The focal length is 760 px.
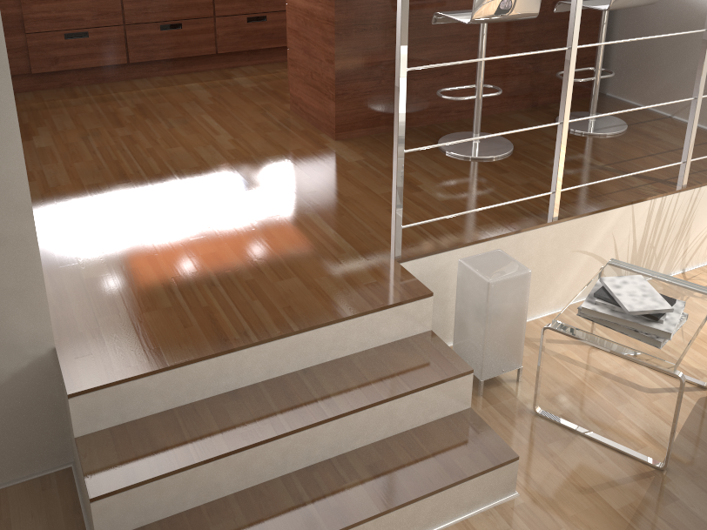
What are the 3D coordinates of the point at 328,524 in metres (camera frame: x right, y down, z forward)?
(-0.07, 0.70, 2.19)

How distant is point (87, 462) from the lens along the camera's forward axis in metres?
2.16

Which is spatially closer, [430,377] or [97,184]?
[430,377]

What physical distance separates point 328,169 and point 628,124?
180 cm

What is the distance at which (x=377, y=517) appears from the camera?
7.30ft

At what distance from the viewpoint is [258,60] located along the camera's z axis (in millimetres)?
5395

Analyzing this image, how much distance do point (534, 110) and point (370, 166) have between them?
4.45 ft

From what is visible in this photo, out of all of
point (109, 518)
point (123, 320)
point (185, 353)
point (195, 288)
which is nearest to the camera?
point (109, 518)

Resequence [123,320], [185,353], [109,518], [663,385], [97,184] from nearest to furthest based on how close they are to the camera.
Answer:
[109,518]
[185,353]
[123,320]
[663,385]
[97,184]

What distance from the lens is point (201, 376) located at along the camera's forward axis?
2359mm

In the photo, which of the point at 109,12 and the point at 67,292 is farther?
the point at 109,12

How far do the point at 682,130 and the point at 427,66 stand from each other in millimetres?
2233

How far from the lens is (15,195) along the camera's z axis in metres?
2.10

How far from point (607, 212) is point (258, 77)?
2.74 metres

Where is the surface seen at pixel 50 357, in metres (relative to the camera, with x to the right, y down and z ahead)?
(-0.93, 0.28, 2.37)

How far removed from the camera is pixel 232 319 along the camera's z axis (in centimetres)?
250

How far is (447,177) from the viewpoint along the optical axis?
3554 millimetres

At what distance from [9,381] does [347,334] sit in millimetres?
1046

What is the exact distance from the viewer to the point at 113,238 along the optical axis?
299 cm

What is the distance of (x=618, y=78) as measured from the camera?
465 cm

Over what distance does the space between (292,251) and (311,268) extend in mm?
155

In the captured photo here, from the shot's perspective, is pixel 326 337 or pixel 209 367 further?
pixel 326 337

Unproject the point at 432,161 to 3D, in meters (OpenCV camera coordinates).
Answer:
(0.39, -0.51, 3.74)
